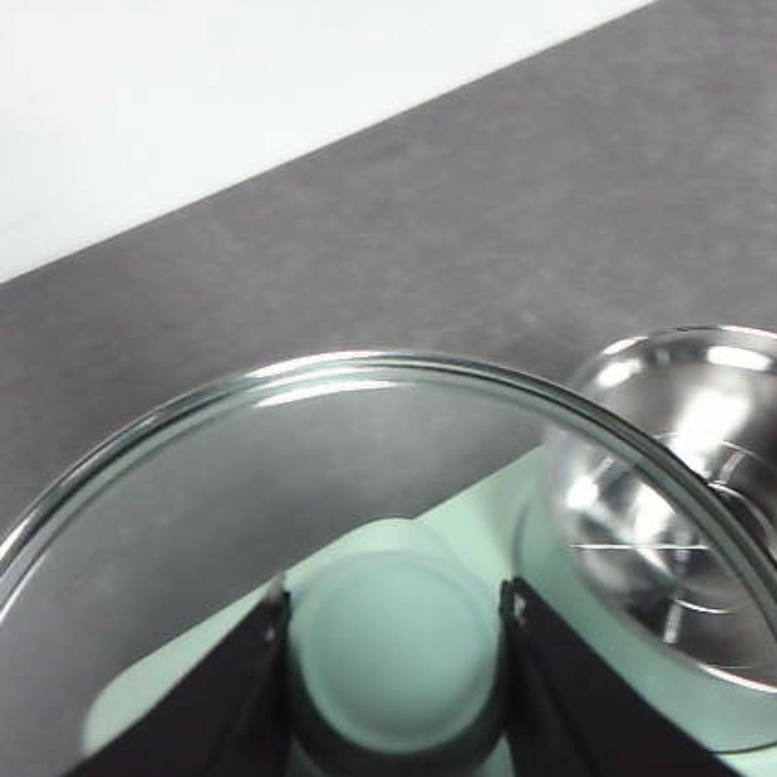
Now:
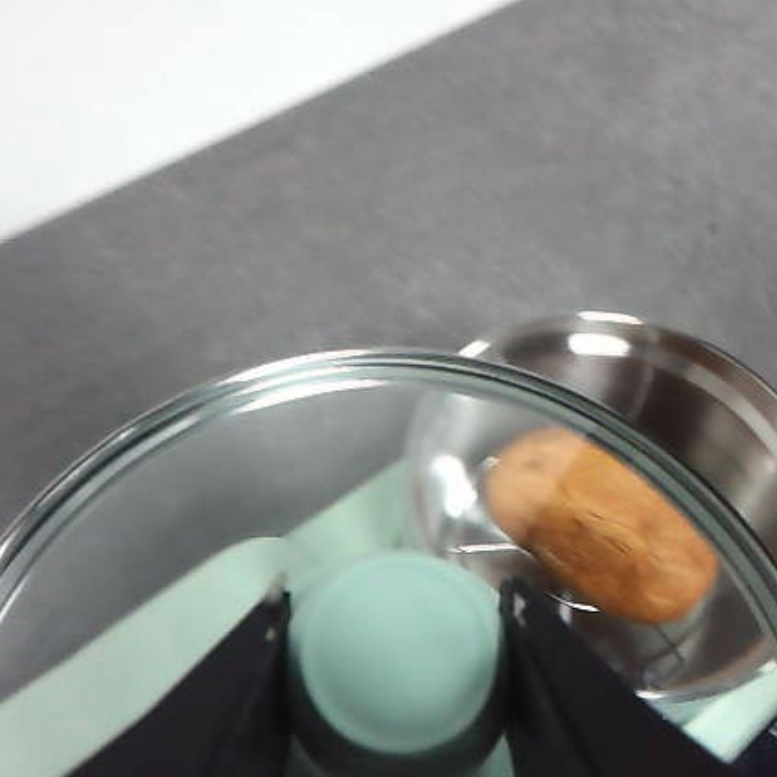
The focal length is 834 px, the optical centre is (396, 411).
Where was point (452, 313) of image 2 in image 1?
[559, 321]
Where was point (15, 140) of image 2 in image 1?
[151, 135]
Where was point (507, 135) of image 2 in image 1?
[613, 149]
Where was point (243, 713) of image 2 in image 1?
on the gripper
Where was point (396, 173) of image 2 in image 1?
[504, 182]
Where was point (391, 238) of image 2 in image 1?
[499, 245]
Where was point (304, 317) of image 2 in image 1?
[415, 318]
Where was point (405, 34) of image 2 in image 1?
[515, 46]
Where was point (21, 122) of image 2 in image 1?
[158, 118]
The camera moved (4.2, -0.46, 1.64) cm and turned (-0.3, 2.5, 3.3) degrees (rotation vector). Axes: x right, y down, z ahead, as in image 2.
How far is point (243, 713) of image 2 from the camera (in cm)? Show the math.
Same point in image 1: it moves with the camera, so can't triangulate
Depth by eye ≈ 8.9 cm
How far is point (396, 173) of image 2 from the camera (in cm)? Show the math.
Same point in image 1: (504, 182)
Lens distortion: small
Without the rotation = (504, 182) rotated by (0.3, -2.5, -3.3) degrees = (454, 174)
Parallax in x = 454 - 396 = 58 px
Pixels from centre = 454 - 396 = 58 px
Depth = (focal length * move right - pixels from centre * move ahead) / parallax = (834 * 4.2 - 58 * 1.64) / 58 = (3502.8 - 95.12) / 58 = 3407.68 / 58 = 58.8 cm
